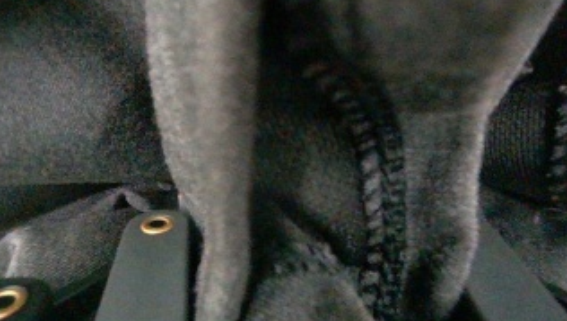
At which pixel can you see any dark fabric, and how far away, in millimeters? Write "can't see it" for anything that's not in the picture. [51, 85], 91 millimetres
